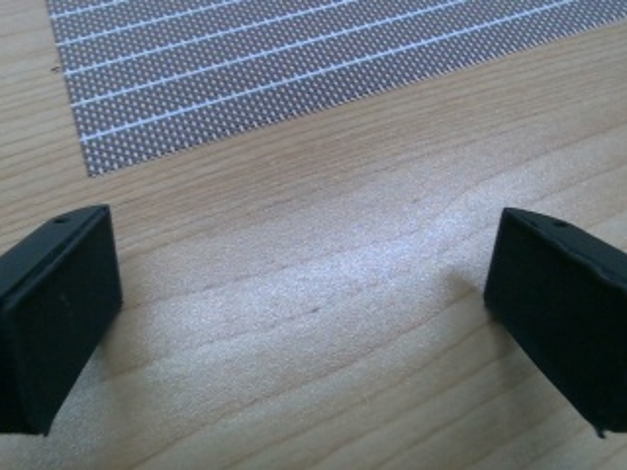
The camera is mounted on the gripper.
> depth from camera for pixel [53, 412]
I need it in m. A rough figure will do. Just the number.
0.06
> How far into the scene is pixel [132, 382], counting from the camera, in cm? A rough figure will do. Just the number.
9
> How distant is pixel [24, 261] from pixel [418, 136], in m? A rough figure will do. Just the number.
0.10
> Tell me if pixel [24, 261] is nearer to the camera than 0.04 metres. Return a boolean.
False
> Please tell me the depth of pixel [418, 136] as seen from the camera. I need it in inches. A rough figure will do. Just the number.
5
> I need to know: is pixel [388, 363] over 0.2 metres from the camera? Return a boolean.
False
